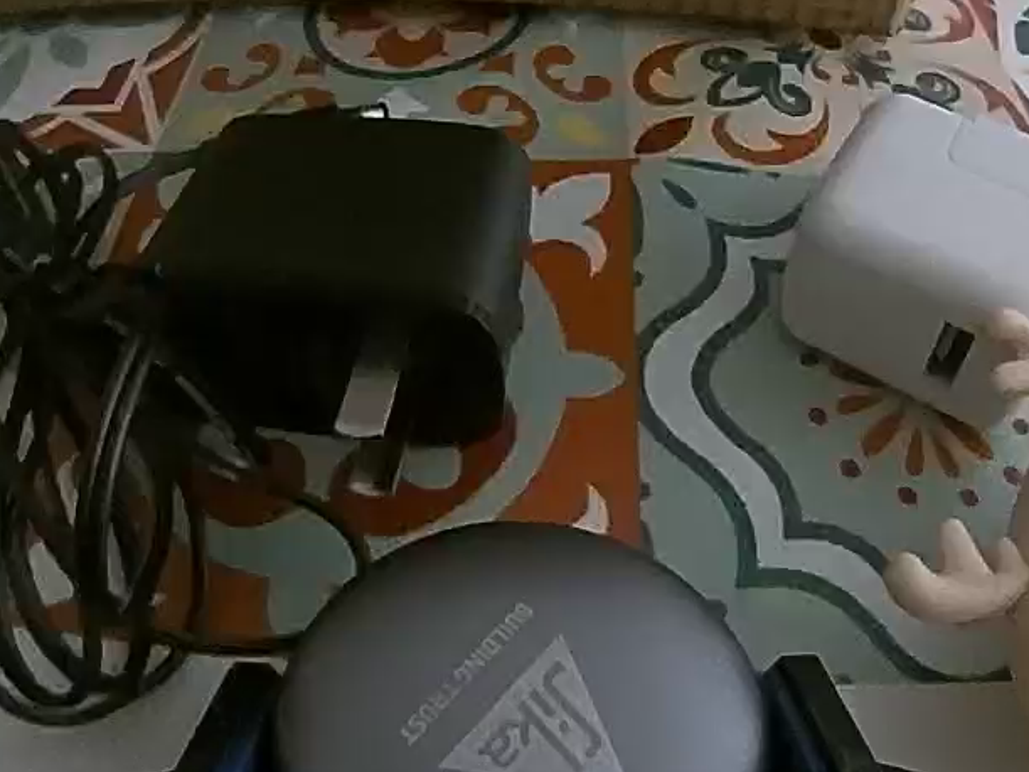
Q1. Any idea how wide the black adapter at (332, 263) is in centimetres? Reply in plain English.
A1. The black adapter at (332, 263) measures 5.2 centimetres across.

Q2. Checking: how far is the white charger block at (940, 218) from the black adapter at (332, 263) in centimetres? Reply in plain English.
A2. The segment joining the white charger block at (940, 218) and the black adapter at (332, 263) has a length of 8.7 centimetres.

